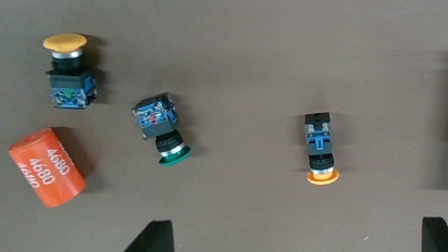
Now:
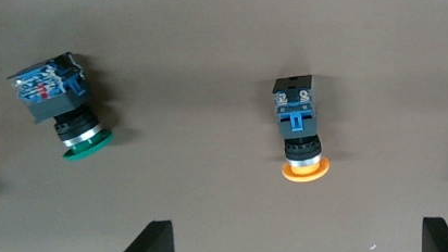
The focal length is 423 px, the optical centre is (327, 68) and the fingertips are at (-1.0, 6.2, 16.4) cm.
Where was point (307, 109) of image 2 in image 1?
[327, 135]
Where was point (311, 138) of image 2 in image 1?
[328, 155]
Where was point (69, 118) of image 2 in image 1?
[166, 137]
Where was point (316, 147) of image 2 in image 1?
[331, 161]
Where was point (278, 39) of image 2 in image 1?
[309, 88]
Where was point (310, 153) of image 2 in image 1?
[327, 165]
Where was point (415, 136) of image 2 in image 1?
[398, 156]
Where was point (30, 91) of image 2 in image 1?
[145, 118]
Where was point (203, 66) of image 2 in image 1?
[257, 105]
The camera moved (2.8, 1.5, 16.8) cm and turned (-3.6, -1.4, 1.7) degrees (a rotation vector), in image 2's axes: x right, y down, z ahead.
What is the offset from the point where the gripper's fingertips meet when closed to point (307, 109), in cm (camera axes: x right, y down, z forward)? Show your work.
Same point in image 1: (327, 135)
Lens distortion: small
Without the rotation = (327, 135) rotated by (3.6, 1.4, -1.7) degrees = (339, 108)
Parallax in x = 339 − 307 = 32 px
Pixels from centre = 339 − 327 = 12 px
Depth = (focal length × move right − pixels from centre × move ahead) / parallax = (423 × 2.8 − 12 × 16.8) / 32 = (1184.4 − 201.6) / 32 = 982.8 / 32 = 30.7 cm
Right of the camera = (x − centre x) × depth / focal length = (307 − 327) × 30.7 / 423 = -1.5 cm
Down from the camera = (y − centre y) × depth / focal length = (109 − 68) × 30.7 / 423 = 3.0 cm
From the fingertips = (right, down, depth) − fingertips = (-1.5, 3.0, 30.7) − (-1.0, 6.2, 16.4) = (-0.5, -3.2, 14.3) cm
Between the fingers? no
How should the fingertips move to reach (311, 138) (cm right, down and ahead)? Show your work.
Same point in image 1: (328, 155)
Lens distortion: small
Without the rotation = (328, 155) rotated by (3.6, 1.4, -1.7) degrees = (340, 127)
Parallax in x = 340 − 311 = 29 px
Pixels from centre = 340 − 327 = 13 px
Depth = (focal length × move right − pixels from centre × move ahead) / parallax = (423 × 2.8 − 13 × 16.8) / 29 = (1184.4 − 218.4) / 29 = 966 / 29 = 33.3 cm
Right of the camera = (x − centre x) × depth / focal length = (311 − 327) × 33.3 / 423 = -1.3 cm
Down from the camera = (y − centre y) × depth / focal length = (138 − 68) × 33.3 / 423 = 5.5 cm
From the fingertips = (right, down, depth) − fingertips = (-1.3, 5.5, 33.3) − (-1.0, 6.2, 16.4) = (-0.3, -0.7, 16.9) cm
Between the fingers? no
